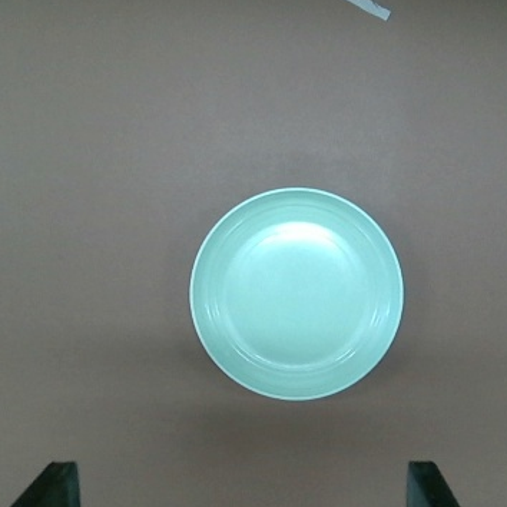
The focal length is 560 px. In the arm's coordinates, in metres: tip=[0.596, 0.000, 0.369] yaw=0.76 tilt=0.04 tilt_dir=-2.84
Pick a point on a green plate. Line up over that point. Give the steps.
Green plate: pixel (295, 290)
Where the gripper would land: (283, 301)
Gap right in the image ≈ 0.012 m
Gap up in the image ≈ 0.010 m
Image right, in the arm's axes = (cos(yaw), sin(yaw)) = (cos(0.76), sin(0.76)) = (0.725, 0.689)
Image up, in the arm's axes = (-sin(yaw), cos(yaw)) = (-0.689, 0.725)
Move = gap right × image right + gap up × image up = 0.012 × (0.725, 0.689) + 0.010 × (-0.689, 0.725) = (0.002, 0.016) m
New position = tip + move = (0.596, 0.000) + (0.002, 0.016) = (0.598, 0.016) m
Length of the move = √(0.002² + 0.016²) = 0.016 m
Lined up already (within 0.02 m)? 0.016 < 0.02, so yes
